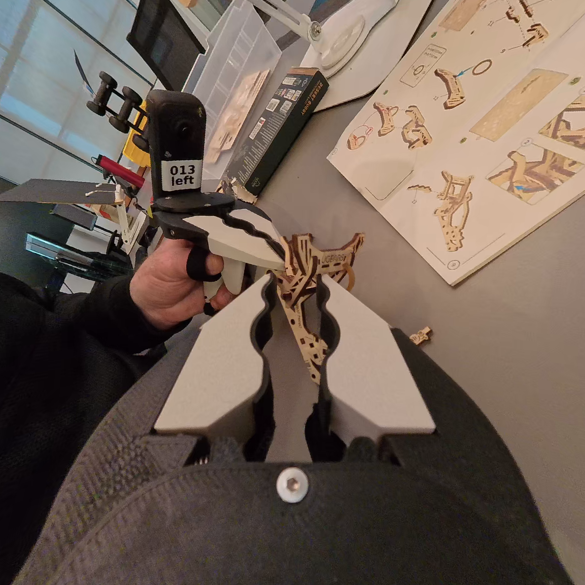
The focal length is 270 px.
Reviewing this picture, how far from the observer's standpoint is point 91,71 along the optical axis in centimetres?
383.2

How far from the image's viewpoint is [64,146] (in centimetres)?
391.0

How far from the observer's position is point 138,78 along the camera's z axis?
4.125 metres

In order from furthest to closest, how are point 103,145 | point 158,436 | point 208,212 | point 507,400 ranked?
point 103,145 → point 208,212 → point 507,400 → point 158,436

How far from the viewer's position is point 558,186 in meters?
0.129

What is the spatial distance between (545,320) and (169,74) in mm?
2048

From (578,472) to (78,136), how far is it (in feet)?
18.071

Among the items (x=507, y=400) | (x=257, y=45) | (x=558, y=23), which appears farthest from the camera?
(x=257, y=45)

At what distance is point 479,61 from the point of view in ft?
0.576

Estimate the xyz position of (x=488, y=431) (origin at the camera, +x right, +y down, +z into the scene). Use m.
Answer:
(0.046, 0.033, 0.061)

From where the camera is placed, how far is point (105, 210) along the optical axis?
4.062 ft

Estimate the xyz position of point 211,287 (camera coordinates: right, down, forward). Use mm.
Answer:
(-80, -3, 264)

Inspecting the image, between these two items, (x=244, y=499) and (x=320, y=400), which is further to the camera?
(x=320, y=400)

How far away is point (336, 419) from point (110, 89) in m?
1.455

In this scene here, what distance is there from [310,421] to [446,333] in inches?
4.19

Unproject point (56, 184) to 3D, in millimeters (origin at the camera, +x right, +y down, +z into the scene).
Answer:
(-882, -400, 1023)

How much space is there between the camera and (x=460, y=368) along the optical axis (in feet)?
0.429

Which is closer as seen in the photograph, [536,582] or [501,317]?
[536,582]

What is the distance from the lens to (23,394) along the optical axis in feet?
0.729

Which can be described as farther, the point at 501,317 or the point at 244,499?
the point at 501,317

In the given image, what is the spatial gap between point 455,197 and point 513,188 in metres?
0.028

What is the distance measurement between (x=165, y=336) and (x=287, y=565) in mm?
330

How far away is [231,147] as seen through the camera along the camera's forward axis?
530 mm
